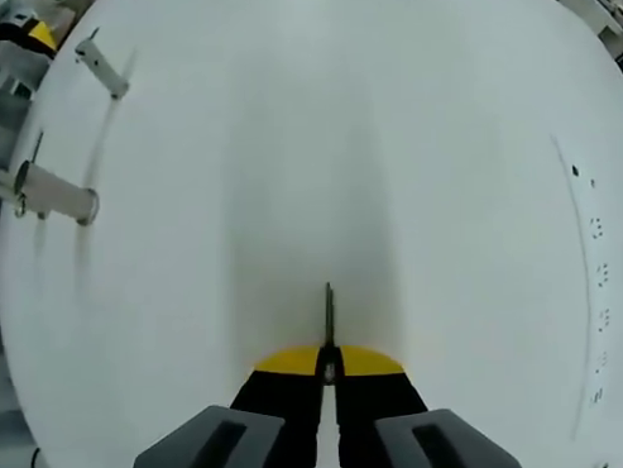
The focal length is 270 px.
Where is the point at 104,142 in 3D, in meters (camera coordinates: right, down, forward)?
(-0.156, -0.067, 0.146)

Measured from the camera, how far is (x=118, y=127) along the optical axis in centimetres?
14.8

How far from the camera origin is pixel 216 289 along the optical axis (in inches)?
5.06

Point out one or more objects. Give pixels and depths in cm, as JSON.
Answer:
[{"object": "loose cotter pin", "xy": [329, 311], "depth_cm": 12.5}]

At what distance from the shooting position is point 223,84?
151 millimetres

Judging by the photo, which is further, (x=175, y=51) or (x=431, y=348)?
(x=175, y=51)

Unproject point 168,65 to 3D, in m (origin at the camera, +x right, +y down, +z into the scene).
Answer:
(-0.114, -0.132, 0.157)

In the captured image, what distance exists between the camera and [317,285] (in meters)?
0.129

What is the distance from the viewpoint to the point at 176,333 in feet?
0.408

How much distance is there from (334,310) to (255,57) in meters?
0.171

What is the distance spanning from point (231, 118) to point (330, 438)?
193mm

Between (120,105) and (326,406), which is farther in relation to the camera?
(120,105)

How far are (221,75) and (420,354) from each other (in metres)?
0.211

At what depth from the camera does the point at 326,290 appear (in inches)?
5.04

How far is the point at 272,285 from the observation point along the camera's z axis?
0.423 feet

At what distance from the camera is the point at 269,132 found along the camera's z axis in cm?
14.3

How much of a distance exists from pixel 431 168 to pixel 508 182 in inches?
2.35

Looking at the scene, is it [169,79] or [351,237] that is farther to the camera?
[169,79]
